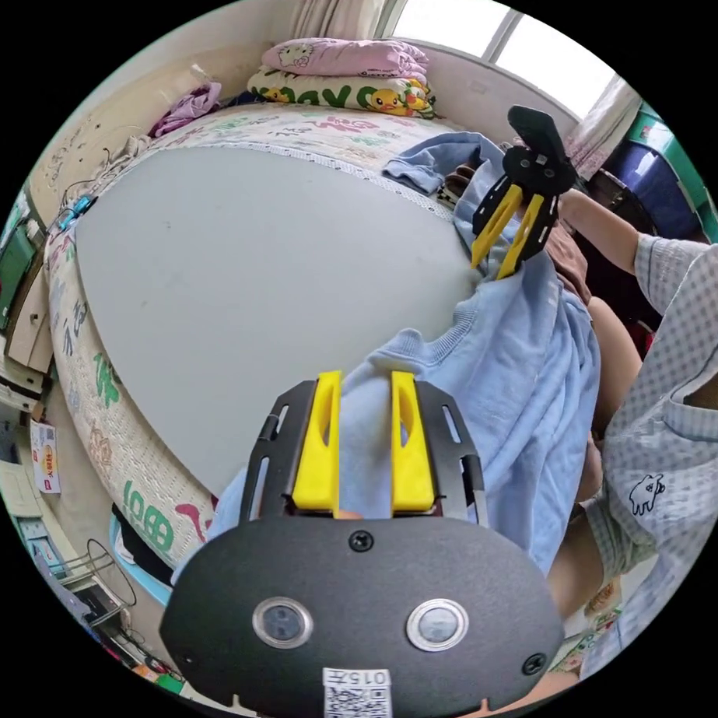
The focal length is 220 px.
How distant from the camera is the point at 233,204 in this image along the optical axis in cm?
28.0

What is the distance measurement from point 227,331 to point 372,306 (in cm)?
15.9

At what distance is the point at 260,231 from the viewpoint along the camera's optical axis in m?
0.260

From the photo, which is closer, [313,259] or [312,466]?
[312,466]

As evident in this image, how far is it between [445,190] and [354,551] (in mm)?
521

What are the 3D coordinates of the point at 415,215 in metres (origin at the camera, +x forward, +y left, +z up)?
(0.315, -0.093, 0.244)

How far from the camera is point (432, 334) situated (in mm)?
236

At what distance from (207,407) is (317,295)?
0.163 meters

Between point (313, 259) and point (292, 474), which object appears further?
point (313, 259)

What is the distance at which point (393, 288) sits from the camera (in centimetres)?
24.9

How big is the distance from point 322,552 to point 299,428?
0.164ft

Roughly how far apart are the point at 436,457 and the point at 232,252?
0.316 m

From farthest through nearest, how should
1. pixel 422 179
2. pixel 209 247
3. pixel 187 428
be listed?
pixel 422 179 → pixel 209 247 → pixel 187 428

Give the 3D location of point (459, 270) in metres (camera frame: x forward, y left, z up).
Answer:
(0.282, -0.144, 0.130)

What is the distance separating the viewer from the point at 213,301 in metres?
0.217

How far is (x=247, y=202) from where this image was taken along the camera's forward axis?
0.282 meters

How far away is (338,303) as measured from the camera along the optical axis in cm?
23.2

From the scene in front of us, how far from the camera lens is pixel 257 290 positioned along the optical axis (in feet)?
0.745

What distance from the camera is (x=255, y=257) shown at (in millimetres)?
243

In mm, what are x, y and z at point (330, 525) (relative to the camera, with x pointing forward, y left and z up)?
(47, 8, -44)

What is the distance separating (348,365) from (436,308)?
5.09 inches

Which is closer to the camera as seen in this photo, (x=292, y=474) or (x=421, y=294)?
(x=292, y=474)

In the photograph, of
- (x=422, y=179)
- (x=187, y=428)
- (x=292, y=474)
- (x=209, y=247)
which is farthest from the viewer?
(x=422, y=179)
